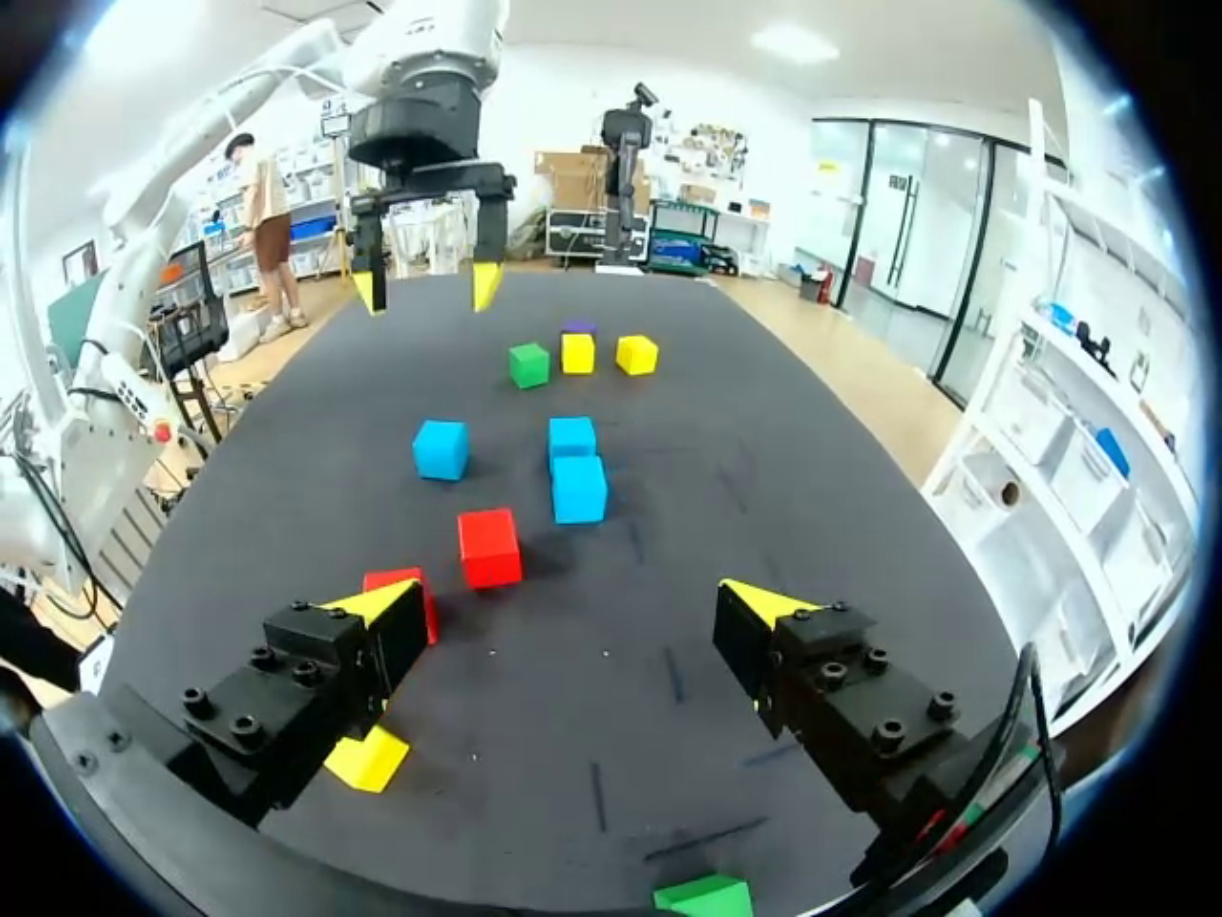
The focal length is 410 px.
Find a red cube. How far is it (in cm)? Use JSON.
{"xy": [489, 547], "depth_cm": 19.6}
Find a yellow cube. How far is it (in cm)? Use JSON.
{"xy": [367, 759], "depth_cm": 10.2}
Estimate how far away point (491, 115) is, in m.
2.883
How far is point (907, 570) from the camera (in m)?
0.221
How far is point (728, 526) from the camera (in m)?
0.256
